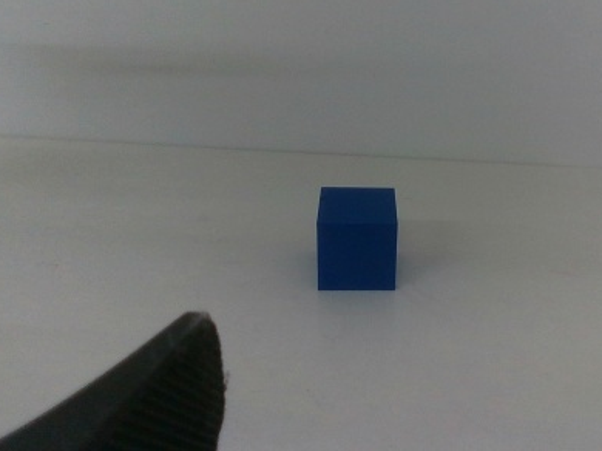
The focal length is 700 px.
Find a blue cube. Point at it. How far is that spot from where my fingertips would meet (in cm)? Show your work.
Where the fingertips would meet: at (432, 365), depth ≈ 11.9 cm
Blue cube: at (355, 238), depth ≈ 43.5 cm
Ahead = object depth - fingertip depth = 43.5 - 11.9 = 31.6 cm
Right of the fingertips ≈ -2.8 cm
Down from the fingertips ≈ 0.7 cm
Distance = sqrt(ahead^2 + right^2 + down^2) = sqrt(31.6^2 + (-2.8)^2 + 0.7^2) = 31.7 cm
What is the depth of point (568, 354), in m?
0.403
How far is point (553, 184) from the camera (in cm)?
62.6
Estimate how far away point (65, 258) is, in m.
0.478
